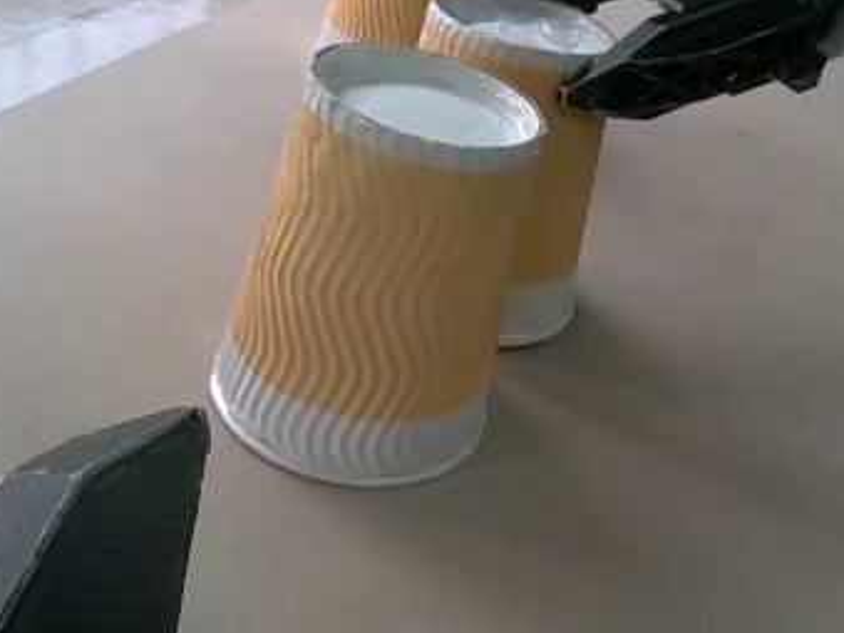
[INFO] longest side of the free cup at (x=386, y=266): 4.0 inches
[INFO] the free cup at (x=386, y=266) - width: 2.2 inches
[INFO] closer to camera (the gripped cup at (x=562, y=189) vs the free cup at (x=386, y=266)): the free cup
